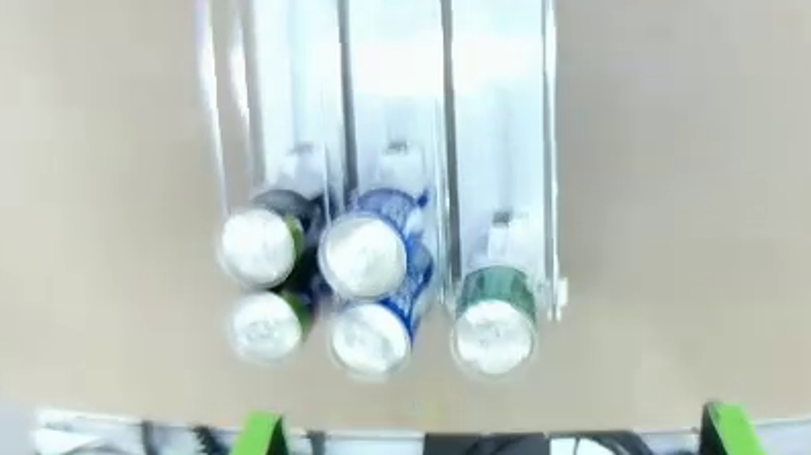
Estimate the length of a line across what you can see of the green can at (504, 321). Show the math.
Actual size ≈ 4.6 cm
Endpoints: (456, 321), (536, 321)
Apparent size = 536 − 456 = 80 px
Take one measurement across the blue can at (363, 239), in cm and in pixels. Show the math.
Actual size ≈ 4.9 cm
Endpoints: (329, 227), (408, 255)
Apparent size = √((408 − 329)² + (255 − 227)²) = 84 px
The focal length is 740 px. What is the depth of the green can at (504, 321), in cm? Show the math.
Depth = focal length × actual size ÷ apparent size = 740 × 4.6 ÷ 80 = 42.5 cm
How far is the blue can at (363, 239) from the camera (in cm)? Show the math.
Depth = focal length × actual size ÷ apparent size = 740 × 4.9 ÷ 84 = 43.2 cm
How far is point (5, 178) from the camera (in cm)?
56.5
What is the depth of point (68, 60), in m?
0.539
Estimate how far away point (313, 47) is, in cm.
52.7
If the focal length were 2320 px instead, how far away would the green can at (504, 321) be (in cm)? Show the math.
Depth = focal length × actual size ÷ apparent size = 2320 × 4.6 ÷ 80 = 133.4 cm
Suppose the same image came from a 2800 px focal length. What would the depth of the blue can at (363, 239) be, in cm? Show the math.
Depth = focal length × actual size ÷ apparent size = 2800 × 4.9 ÷ 84 = 163.3 cm
